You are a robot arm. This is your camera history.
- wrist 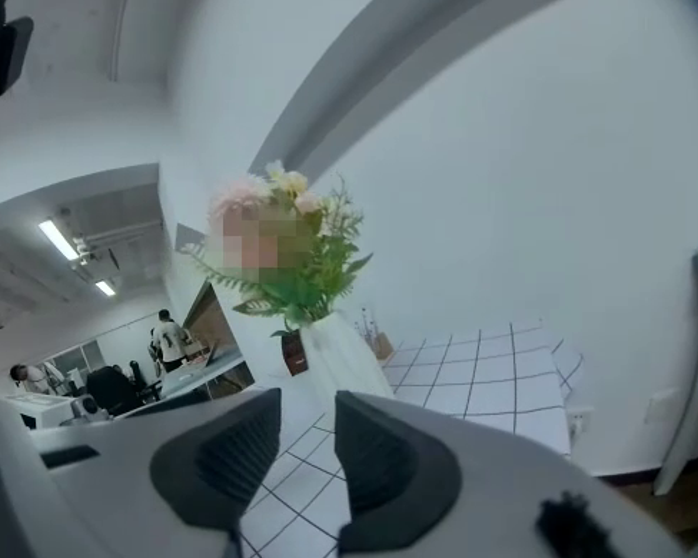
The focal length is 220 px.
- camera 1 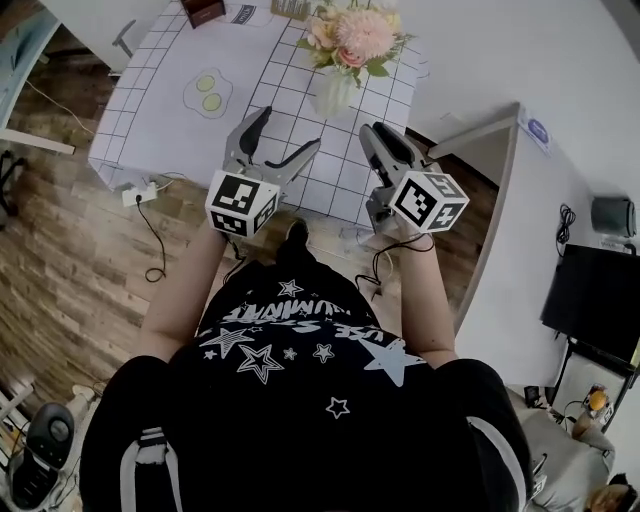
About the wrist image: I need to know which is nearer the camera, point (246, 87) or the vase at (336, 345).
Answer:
the vase at (336, 345)
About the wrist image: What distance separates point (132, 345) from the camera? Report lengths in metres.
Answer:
around 3.686 metres
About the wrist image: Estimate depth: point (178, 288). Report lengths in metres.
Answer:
around 2.952 metres
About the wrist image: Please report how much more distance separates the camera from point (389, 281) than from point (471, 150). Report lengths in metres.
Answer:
around 0.248 metres
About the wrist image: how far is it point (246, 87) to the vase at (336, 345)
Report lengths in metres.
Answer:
around 0.876 metres
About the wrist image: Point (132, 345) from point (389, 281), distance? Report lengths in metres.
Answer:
around 6.522 metres
